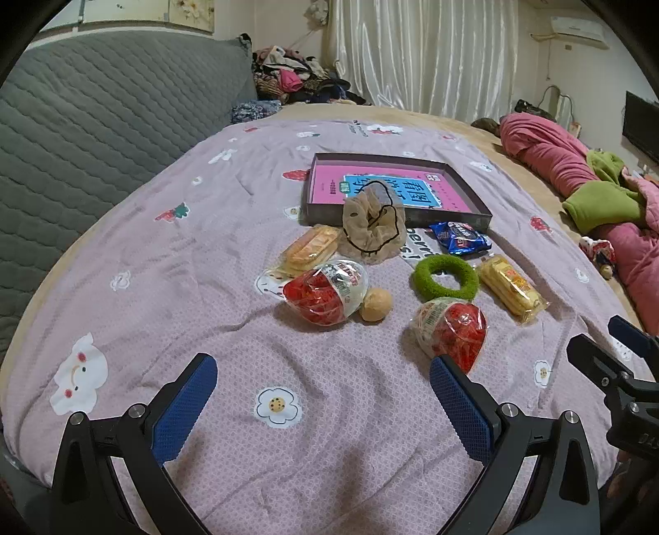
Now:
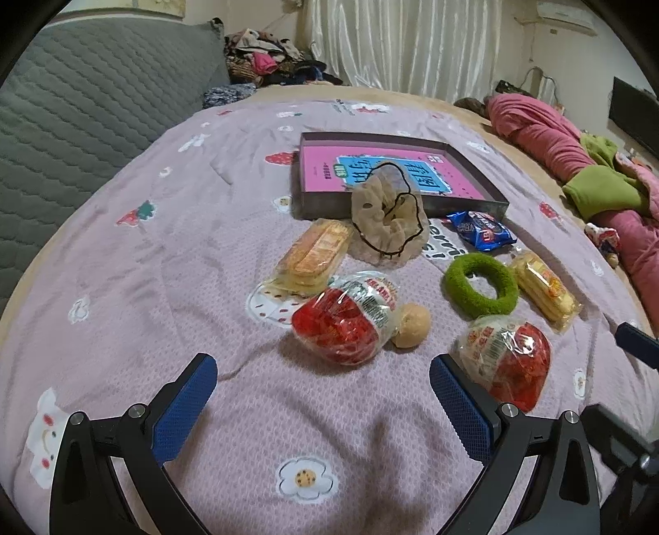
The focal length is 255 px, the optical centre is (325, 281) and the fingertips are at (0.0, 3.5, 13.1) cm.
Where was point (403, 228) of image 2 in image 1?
[383, 233]
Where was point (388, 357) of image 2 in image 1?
[355, 326]
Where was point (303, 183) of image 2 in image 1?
[311, 196]
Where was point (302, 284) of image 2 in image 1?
[296, 269]
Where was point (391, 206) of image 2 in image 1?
[376, 216]
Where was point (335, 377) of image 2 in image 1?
[311, 334]
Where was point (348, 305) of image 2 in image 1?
[321, 278]
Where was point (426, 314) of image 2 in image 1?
[387, 295]
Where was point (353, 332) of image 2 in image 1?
[323, 297]
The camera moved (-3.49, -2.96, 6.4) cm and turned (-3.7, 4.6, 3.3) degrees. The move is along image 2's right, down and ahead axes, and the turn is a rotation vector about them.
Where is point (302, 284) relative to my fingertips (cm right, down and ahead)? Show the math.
Same point in image 1: (296, 269)
Lens distortion: small
With the camera's turn undone = (296, 269) rotated by (3.7, -4.6, -3.3) degrees = (274, 254)
Shift in y = 254 − 284 = -30 px
Pixels from centre = 254 − 281 = -27 px
Depth = (focal length × move down − pixels from centre × move ahead) ÷ shift = (255 × (-2.96) − (-27) × 6.4) ÷ (-30) = (-754.8 − (-172.8)) ÷ (-30) = -582 ÷ (-30) = 19.4 cm
Right of the camera = (x − centre x) × depth ÷ focal length = (302 − 325) × 19.4 ÷ 255 = -1.7 cm
Down from the camera = (y − centre y) × depth ÷ focal length = (284 − 281) × 19.4 ÷ 255 = 0.2 cm
Offset = (right, down, depth) − fingertips = (-1.7, 0.2, 19.4) − (0.0, 3.5, 13.1) = (-1.7, -3.3, 6.3) cm
Between the fingers? no
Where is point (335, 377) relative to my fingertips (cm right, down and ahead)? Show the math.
Same point in image 1: (311, 334)
Lens distortion: too large to triangulate
Depth ≈ 15.8 cm
Right of the camera ≈ 0.7 cm
Down from the camera ≈ 6.3 cm
Offset = (right, down, depth) − fingertips = (0.7, 6.3, 15.8) − (0.0, 3.5, 13.1) = (0.7, 2.8, 2.7) cm
Between the fingers? no
